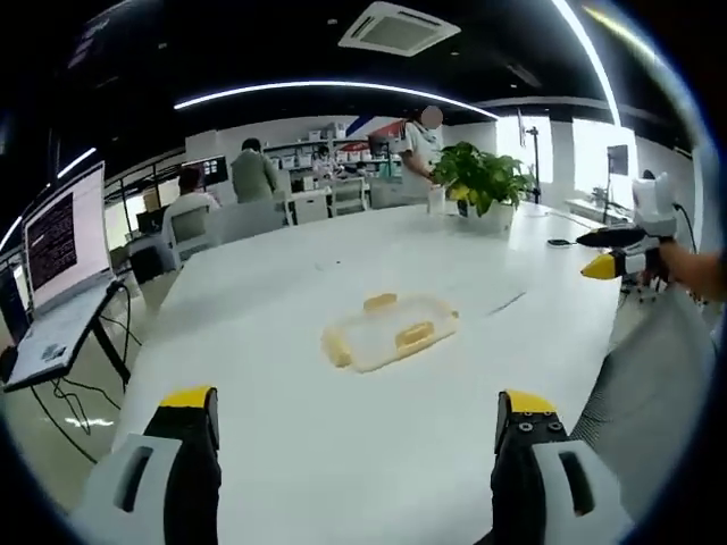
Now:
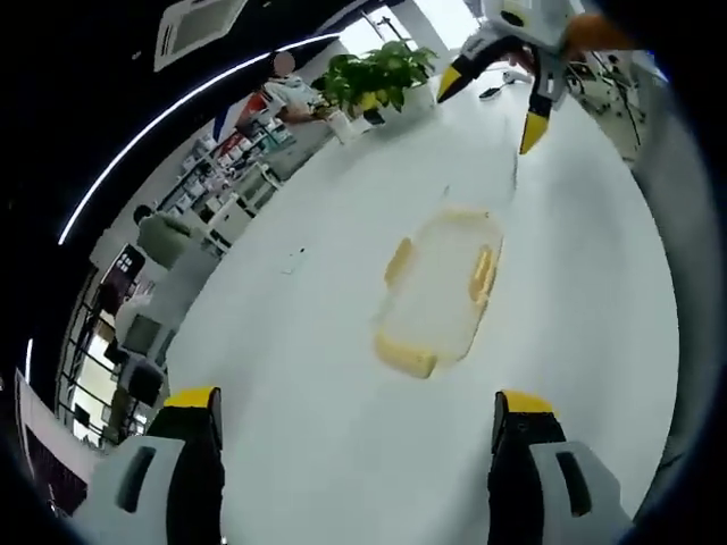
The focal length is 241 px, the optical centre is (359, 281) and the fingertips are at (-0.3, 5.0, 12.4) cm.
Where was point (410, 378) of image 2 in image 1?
[328, 362]
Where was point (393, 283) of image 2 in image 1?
[369, 312]
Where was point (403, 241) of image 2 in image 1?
[392, 294]
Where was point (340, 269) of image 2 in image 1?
[348, 287]
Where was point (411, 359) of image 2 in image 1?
[338, 352]
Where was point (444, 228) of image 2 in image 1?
[422, 304]
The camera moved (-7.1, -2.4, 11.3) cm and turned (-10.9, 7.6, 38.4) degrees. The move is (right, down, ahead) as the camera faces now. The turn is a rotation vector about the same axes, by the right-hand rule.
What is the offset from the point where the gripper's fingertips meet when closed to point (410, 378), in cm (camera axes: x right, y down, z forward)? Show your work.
Match in image 1: (328, 362)
Lens distortion: small
With the camera's turn undone = (328, 362) rotated by (10.9, -7.6, -38.4) degrees = (340, 329)
Parallax in x = 340 - 410 = -70 px
Pixels from centre = 340 - 359 = -19 px
Depth = (focal length * move right - pixels from centre * move ahead) / parallax = (241 * (-7.1) - (-19) * 11.3) / (-70) = (-1711.1 - (-214.7)) / (-70) = -1496.4 / (-70) = 21.4 cm
Right of the camera ≈ 4.9 cm
Down from the camera ≈ 9.3 cm
Offset = (right, down, depth) - fingertips = (4.9, 9.3, 21.4) - (-0.3, 5.0, 12.4) = (5.2, 4.3, 9.0) cm
Would closing now pinch that exact spot? no
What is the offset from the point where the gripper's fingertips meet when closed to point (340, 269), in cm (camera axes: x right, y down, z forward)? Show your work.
Match in image 1: (348, 287)
Lens distortion: small
With the camera's turn undone = (348, 287) rotated by (10.9, -7.6, -38.4) degrees = (309, 260)
Parallax in x = 309 - 340 = -31 px
Pixels from centre = 309 - 359 = -50 px
Depth = (focal length * move right - pixels from centre * move ahead) / parallax = (241 * (-7.1) - (-50) * 11.3) / (-31) = (-1711.1 - (-565)) / (-31) = -1146.1 / (-31) = 37.0 cm
Right of the camera = (x - centre x) * depth / focal length = (340 - 359) * 37.0 / 241 = -2.9 cm
Down from the camera = (y - centre y) * depth / focal length = (269 - 281) * 37.0 / 241 = -1.8 cm
Offset = (right, down, depth) - fingertips = (-2.9, -1.8, 37.0) - (-0.3, 5.0, 12.4) = (-2.6, -6.8, 24.6) cm
Would closing now pinch that exact spot? no
